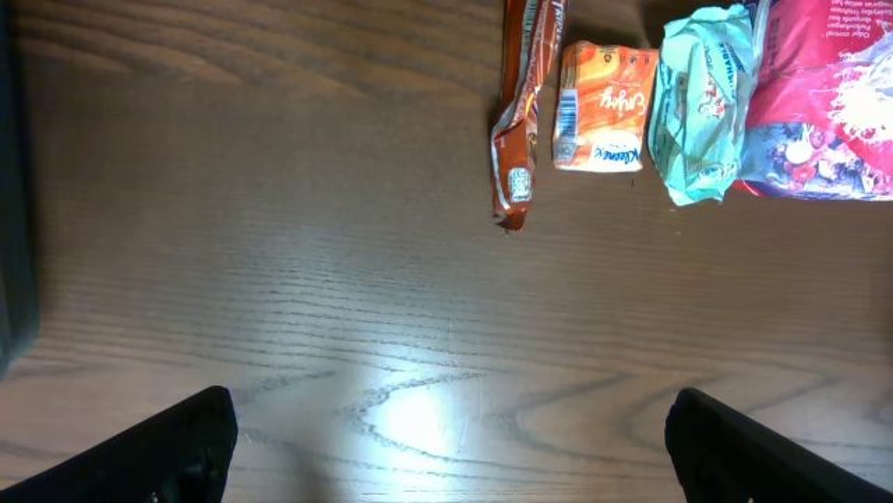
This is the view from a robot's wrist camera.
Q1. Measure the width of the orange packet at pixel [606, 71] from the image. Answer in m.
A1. Approximately 0.052 m

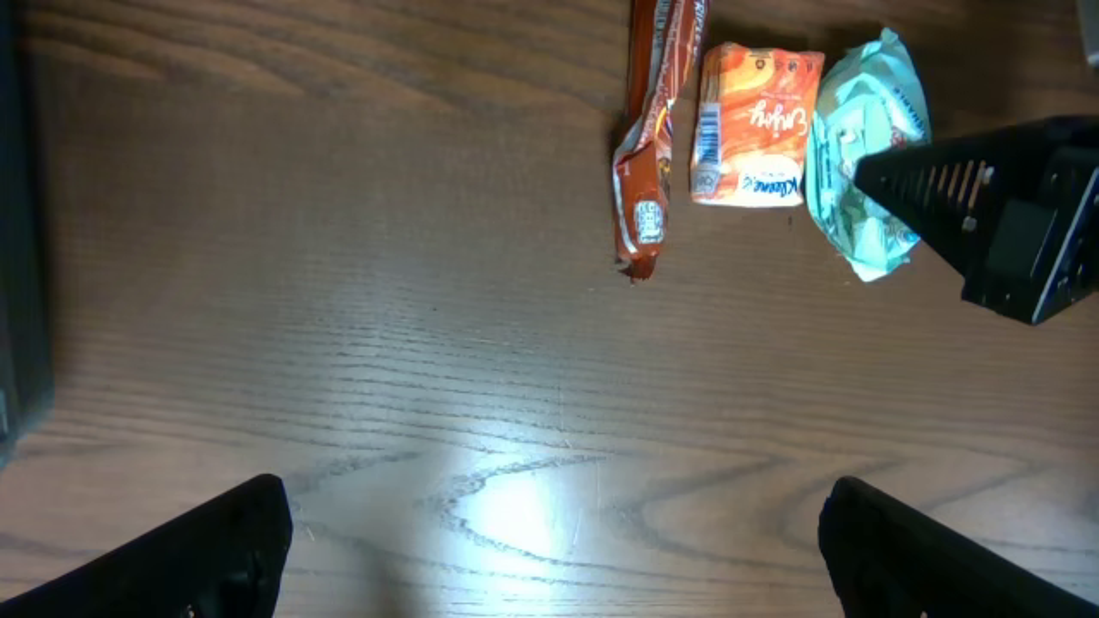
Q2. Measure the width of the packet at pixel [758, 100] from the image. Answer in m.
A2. Approximately 0.052 m

